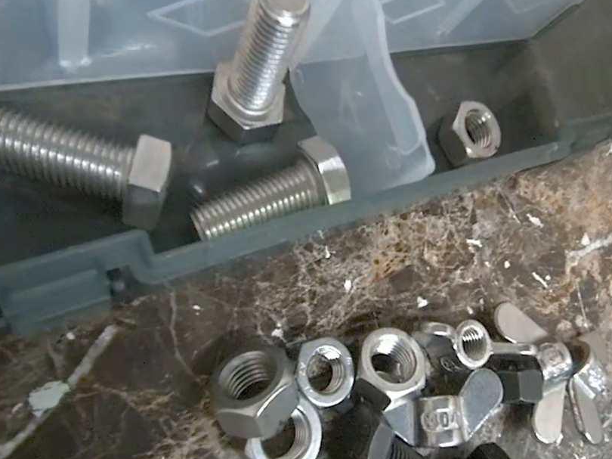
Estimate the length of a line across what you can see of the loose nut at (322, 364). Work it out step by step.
True span ≈ 2.1 cm
Edges: (315, 340), (335, 406)
Span in the image = √((335 − 315)² + (406 − 340)²) = 69 px
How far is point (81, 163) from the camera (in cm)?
13.5
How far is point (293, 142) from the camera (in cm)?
18.6
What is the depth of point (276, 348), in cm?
15.5
